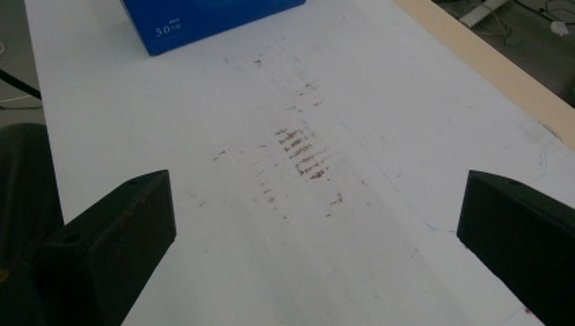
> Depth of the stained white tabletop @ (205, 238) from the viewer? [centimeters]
~27.2 centimeters
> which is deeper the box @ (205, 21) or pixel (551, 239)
The box @ (205, 21)
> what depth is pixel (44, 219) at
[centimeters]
~42.4 centimeters
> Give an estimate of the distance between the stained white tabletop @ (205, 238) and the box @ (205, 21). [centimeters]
~28.5 centimeters
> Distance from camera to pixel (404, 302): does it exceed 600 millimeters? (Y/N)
N
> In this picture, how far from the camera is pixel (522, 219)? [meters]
~0.073 meters
